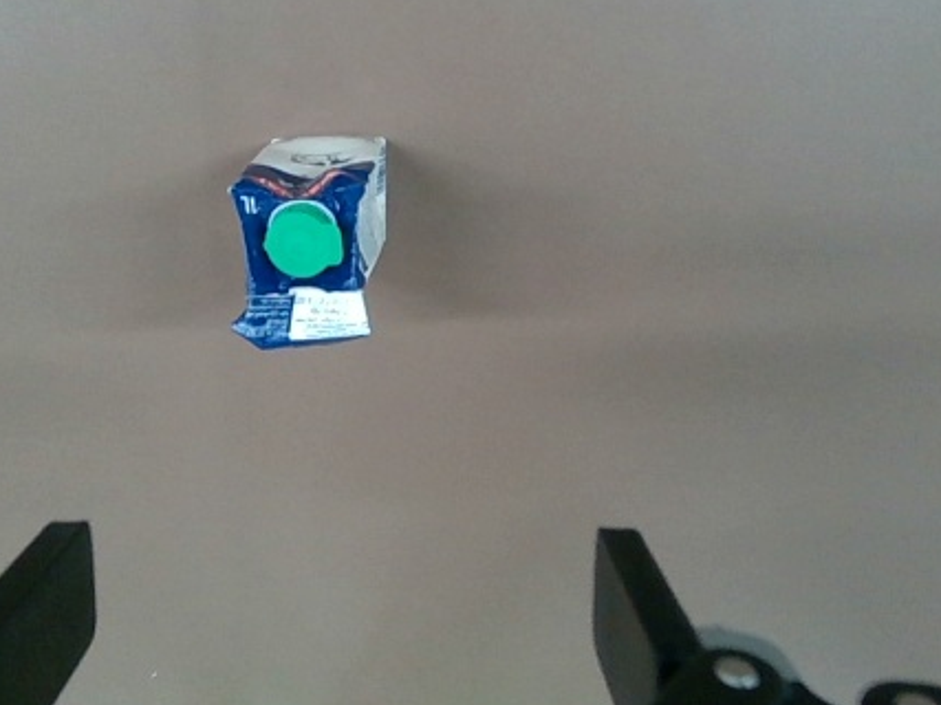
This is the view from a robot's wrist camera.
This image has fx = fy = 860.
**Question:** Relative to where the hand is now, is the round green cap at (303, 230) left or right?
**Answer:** left

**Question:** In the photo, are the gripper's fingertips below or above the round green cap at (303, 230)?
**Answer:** below

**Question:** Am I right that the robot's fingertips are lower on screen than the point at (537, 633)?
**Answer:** no

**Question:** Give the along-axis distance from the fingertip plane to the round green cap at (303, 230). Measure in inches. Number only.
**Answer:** 8.4

